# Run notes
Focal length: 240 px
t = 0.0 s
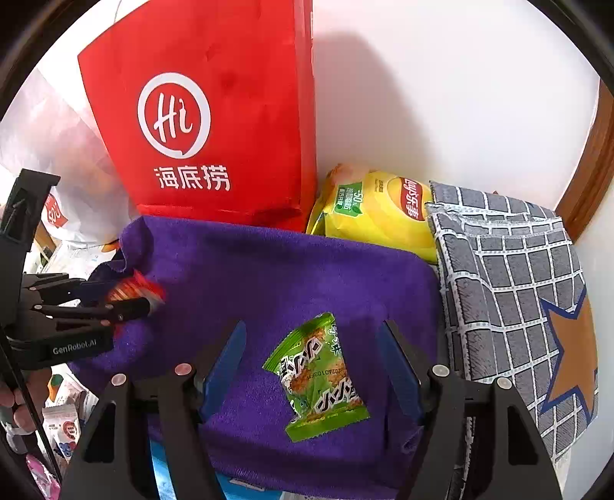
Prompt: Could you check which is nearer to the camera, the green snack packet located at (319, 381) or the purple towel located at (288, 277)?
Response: The green snack packet

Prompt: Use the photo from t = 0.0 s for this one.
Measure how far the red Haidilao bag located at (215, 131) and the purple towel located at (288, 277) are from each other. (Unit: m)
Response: 0.148 m

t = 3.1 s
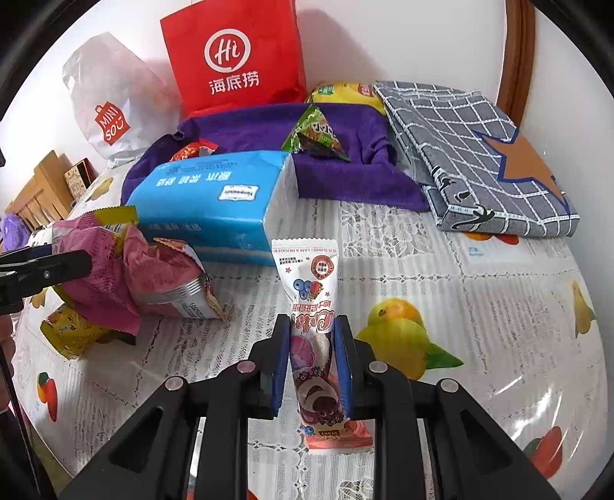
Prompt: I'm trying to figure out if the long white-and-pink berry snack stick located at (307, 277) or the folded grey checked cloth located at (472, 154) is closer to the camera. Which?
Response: The long white-and-pink berry snack stick

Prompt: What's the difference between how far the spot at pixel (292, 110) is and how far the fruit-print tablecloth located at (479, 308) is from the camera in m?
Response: 0.181 m

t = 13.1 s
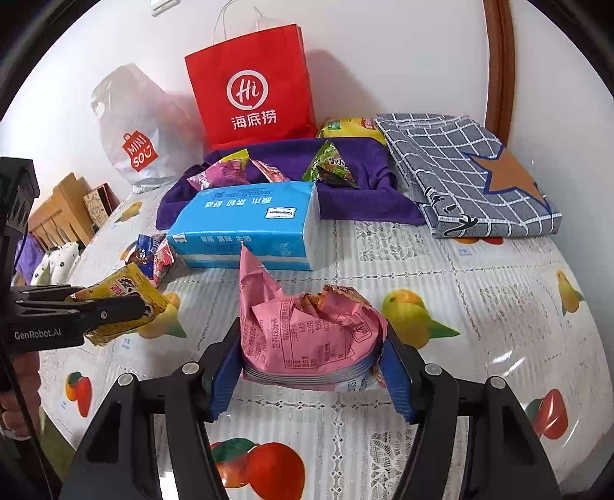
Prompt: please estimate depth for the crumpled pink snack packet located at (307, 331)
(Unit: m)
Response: 0.083 m

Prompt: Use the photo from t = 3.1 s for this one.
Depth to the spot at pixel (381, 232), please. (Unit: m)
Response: 0.198 m

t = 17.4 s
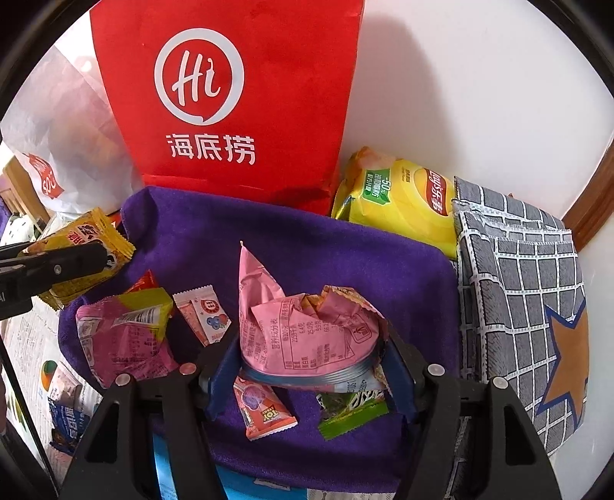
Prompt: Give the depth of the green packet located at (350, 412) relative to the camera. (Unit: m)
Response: 0.118 m

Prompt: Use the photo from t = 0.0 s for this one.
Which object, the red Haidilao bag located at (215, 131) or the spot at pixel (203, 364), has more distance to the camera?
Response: The red Haidilao bag located at (215, 131)

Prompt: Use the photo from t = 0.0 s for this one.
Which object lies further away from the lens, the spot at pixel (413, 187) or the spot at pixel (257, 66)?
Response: The spot at pixel (413, 187)

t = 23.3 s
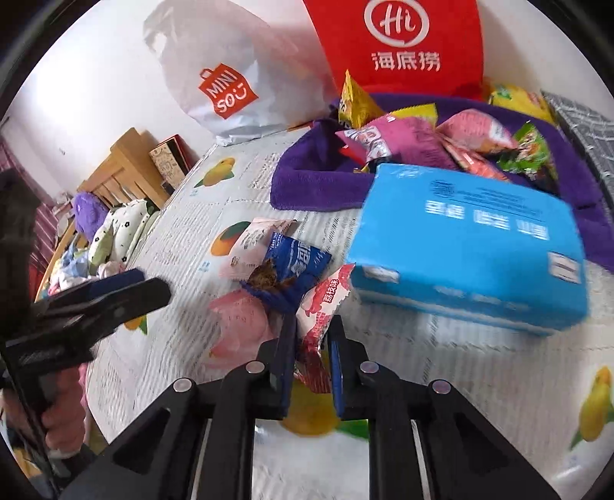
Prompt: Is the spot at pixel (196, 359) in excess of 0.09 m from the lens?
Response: Yep

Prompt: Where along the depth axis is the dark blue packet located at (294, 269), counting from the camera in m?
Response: 0.178 m

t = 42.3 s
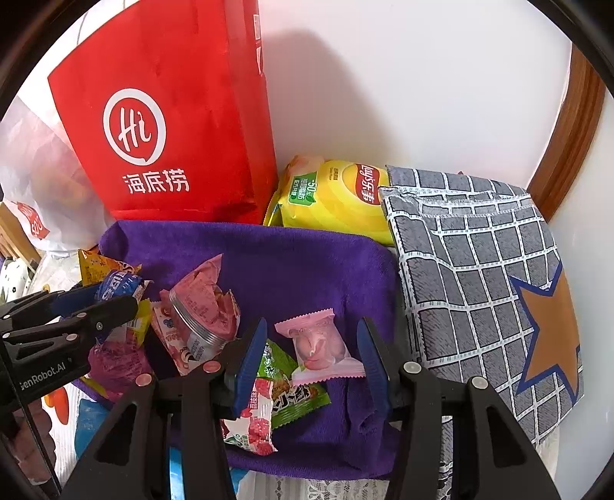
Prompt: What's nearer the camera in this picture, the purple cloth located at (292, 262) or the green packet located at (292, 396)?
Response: The green packet

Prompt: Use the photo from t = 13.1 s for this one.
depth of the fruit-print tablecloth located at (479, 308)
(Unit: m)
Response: 0.179 m

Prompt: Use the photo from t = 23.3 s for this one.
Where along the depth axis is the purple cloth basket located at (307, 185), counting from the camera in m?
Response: 0.207 m

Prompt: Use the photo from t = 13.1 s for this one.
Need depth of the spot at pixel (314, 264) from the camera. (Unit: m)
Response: 0.242 m

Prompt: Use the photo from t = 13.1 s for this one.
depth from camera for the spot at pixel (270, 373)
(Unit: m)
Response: 0.084 m

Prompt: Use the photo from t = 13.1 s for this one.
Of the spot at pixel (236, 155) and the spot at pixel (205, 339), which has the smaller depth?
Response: The spot at pixel (205, 339)

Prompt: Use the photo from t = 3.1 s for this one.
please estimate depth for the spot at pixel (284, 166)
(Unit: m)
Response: 0.171 m

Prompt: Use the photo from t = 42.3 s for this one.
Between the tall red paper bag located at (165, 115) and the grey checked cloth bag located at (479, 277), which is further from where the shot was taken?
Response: The grey checked cloth bag

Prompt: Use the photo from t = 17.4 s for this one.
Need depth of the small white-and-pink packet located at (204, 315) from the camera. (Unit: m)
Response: 0.158 m

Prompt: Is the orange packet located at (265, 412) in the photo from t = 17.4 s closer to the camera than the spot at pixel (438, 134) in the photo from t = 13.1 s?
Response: Yep

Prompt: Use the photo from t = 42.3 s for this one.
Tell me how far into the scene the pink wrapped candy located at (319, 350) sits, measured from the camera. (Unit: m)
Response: 0.159 m

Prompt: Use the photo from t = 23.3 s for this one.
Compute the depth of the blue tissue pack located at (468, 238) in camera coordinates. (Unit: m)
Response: 0.101 m

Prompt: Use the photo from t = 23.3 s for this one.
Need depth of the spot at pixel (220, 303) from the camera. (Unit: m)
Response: 0.181 m

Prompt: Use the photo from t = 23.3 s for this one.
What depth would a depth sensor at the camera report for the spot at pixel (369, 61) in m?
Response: 0.235 m

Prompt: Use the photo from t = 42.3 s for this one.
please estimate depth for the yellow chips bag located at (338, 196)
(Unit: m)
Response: 0.243 m

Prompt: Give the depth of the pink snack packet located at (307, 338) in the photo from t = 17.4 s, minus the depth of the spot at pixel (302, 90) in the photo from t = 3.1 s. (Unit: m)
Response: -0.244 m

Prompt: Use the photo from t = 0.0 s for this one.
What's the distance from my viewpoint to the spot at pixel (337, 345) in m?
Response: 0.144 m

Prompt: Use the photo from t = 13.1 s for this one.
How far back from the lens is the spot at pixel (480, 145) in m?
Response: 0.329 m

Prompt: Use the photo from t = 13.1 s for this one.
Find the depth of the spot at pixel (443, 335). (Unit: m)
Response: 0.169 m

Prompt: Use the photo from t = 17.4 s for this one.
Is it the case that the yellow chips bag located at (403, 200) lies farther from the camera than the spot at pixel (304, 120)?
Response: Yep

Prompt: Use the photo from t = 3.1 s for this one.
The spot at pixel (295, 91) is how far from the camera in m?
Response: 0.318 m

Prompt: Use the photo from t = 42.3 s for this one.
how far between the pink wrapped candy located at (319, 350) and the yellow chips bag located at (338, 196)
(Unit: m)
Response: 0.158 m

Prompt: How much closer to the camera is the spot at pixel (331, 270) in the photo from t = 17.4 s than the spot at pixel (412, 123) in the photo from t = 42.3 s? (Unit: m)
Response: 0.040 m

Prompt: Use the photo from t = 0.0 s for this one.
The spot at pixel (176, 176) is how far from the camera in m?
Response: 0.197 m

